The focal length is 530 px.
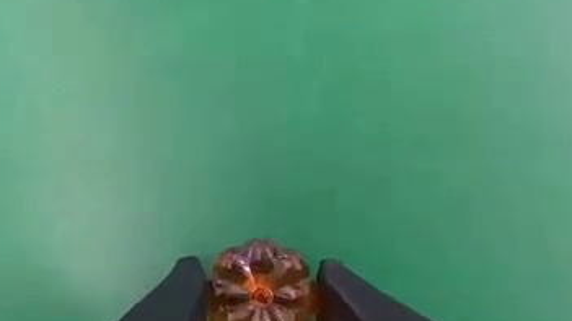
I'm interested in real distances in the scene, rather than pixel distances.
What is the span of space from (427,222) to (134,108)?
0.067 meters

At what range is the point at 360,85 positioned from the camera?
12.0 cm

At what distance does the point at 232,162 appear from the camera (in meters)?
0.113

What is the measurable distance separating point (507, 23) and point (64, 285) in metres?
0.112

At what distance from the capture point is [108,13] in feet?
0.382

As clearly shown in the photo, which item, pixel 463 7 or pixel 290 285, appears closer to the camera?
pixel 290 285

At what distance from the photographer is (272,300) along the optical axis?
99mm

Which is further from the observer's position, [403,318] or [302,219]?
[302,219]

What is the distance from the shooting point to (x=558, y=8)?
0.129 m

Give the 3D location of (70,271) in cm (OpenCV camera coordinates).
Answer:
(-4.5, 2.3, 10.3)

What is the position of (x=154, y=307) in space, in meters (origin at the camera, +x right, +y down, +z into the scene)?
(-0.021, 0.023, 0.080)

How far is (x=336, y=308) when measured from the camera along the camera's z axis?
0.293 feet

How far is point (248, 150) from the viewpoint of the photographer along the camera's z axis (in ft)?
0.372

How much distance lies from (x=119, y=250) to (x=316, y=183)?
0.044 m

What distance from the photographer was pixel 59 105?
11.1cm

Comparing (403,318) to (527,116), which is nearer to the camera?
(403,318)
